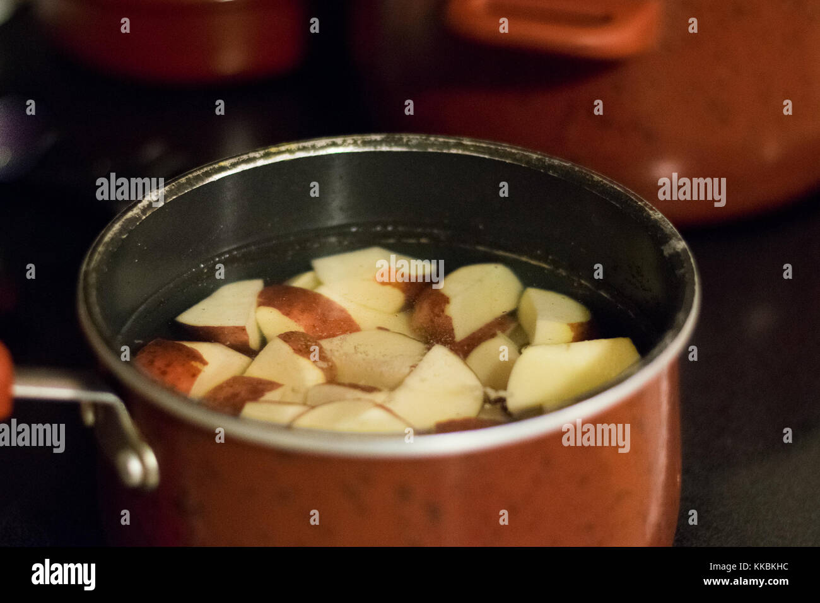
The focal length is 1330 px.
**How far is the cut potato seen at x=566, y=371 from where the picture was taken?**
about 43.3 centimetres

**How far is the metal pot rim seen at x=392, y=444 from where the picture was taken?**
about 35.5 centimetres

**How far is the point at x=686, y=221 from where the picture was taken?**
about 59.5 centimetres

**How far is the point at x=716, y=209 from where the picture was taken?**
about 58.6 centimetres

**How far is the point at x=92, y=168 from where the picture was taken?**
about 58.7 centimetres

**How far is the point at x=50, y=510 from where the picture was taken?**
about 48.0 centimetres

